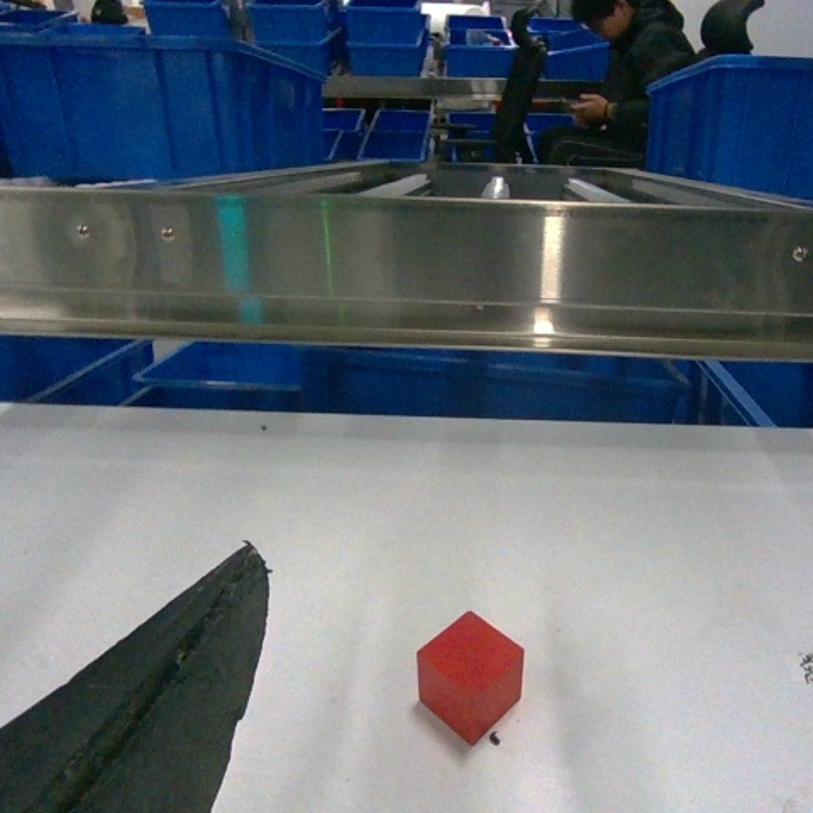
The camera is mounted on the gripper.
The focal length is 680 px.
**Question:** Seen from the camera, which is farther off, the magnetic block seen at x=470, y=676 or the worktop seen at x=642, y=510?
**Answer:** the worktop

**Question:** How much jaw opening does the magnetic block seen at x=470, y=676 require?
**Answer:** 4.7 cm

**Question:** What is the Euclidean distance between the magnetic block seen at x=470, y=676 and the worktop seen at x=642, y=510?
**Answer:** 19.9 cm

